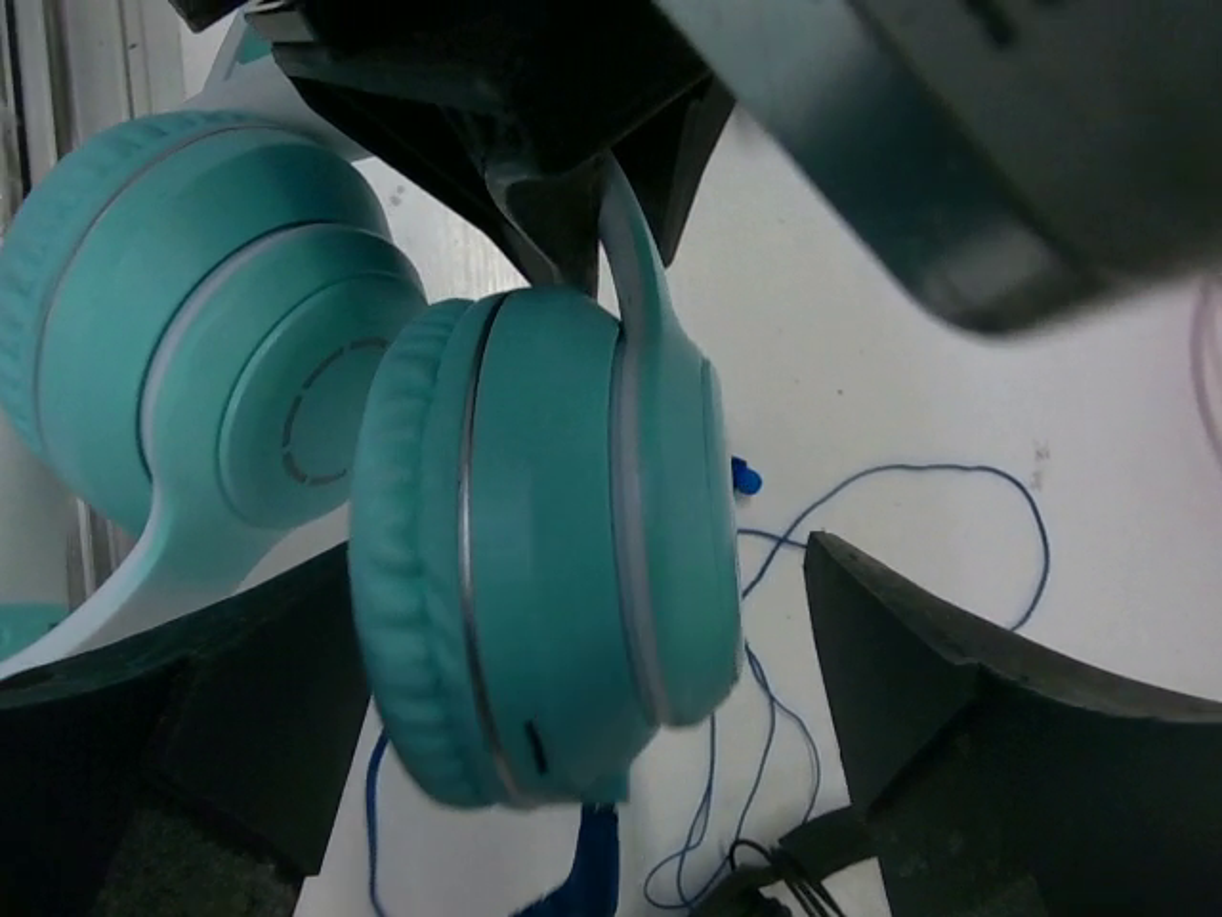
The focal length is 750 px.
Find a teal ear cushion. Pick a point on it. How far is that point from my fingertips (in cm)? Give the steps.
Where the fingertips would meet: at (598, 549), depth ~ 14.9 cm
Teal ear cushion: at (409, 447), depth ~ 9.7 cm
Forward = object depth - fingertip depth = 9.7 - 14.9 = -5.2 cm
Right of the fingertips ~ -2.2 cm
Down from the fingertips ~ -2.0 cm
Distance = sqrt(forward**2 + right**2 + down**2) = sqrt((-5.2)**2 + (-2.2)**2 + (-2.0)**2) = 6.0 cm
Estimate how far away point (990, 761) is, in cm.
7.4
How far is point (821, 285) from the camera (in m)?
0.36
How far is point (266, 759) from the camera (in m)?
0.10
